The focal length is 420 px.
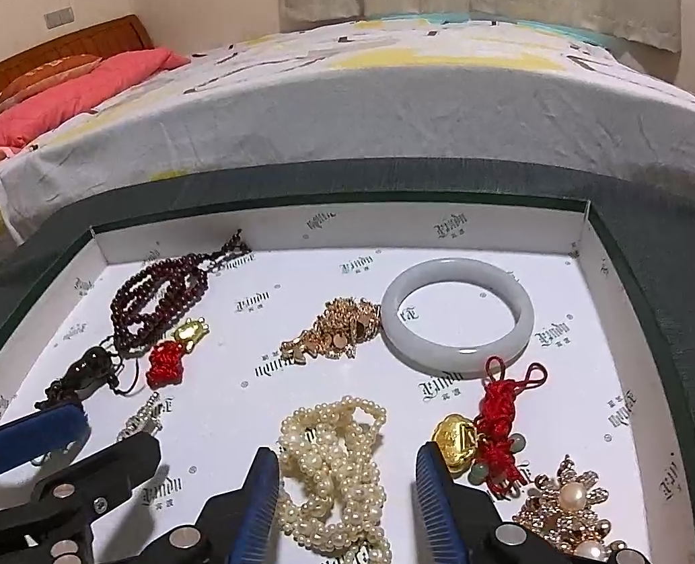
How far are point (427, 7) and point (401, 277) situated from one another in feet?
5.351

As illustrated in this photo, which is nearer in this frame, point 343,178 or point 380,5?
point 343,178

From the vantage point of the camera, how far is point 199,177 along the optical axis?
425 millimetres

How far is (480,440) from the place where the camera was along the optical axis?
4.88 inches

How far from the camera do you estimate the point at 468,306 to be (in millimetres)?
186

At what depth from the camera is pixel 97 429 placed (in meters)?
0.157

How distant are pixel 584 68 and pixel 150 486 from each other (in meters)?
0.550

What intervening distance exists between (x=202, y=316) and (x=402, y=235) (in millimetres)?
116

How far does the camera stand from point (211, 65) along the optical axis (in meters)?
0.945

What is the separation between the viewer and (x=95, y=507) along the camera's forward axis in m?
0.087

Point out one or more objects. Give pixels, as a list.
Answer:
- pearl strand [343, 491]

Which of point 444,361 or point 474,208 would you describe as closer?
point 444,361

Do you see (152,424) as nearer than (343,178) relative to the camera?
Yes

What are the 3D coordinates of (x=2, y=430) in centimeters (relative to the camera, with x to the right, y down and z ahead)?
(-13.5, 5.0, 11.0)

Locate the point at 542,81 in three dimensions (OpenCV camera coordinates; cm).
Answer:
(17.2, -18.9, 31.2)

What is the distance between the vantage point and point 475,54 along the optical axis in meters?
0.413

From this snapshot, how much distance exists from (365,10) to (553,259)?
5.433 feet

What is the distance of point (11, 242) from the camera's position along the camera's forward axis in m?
0.644
